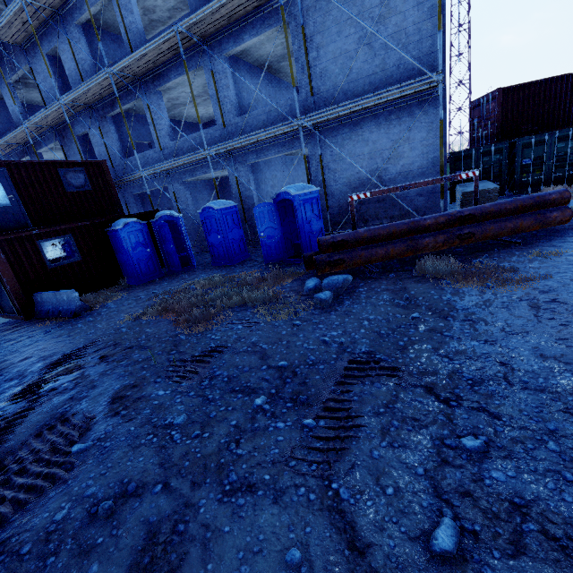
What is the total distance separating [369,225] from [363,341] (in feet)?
25.5

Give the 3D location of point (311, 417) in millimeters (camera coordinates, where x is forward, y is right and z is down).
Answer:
(3129, 269, 1432)

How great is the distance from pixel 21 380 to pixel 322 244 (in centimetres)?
673

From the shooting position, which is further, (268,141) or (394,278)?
(268,141)

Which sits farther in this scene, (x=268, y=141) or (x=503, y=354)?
(x=268, y=141)

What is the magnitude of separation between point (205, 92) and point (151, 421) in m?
17.8

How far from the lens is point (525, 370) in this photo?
10.4 feet

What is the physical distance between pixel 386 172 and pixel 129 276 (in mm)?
10361

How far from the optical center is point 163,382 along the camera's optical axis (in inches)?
168

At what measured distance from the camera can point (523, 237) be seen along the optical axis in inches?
299

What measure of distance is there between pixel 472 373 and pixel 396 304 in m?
2.18

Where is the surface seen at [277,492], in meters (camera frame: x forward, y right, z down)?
(2.37, -0.07, 1.71)

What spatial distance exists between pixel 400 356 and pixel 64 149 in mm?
22502

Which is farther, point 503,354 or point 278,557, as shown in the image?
point 503,354

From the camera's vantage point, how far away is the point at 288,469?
256cm

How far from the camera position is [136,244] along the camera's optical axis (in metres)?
10.8

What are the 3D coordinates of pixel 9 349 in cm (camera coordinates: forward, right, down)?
(682, -660, 150)

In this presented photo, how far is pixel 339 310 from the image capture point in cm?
547

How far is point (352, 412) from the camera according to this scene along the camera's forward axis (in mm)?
3066

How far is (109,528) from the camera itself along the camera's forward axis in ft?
7.96

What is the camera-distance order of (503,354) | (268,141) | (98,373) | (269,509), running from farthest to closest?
(268,141)
(98,373)
(503,354)
(269,509)

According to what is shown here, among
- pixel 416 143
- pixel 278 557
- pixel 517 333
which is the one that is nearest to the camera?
pixel 278 557

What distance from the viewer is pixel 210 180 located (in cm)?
2241
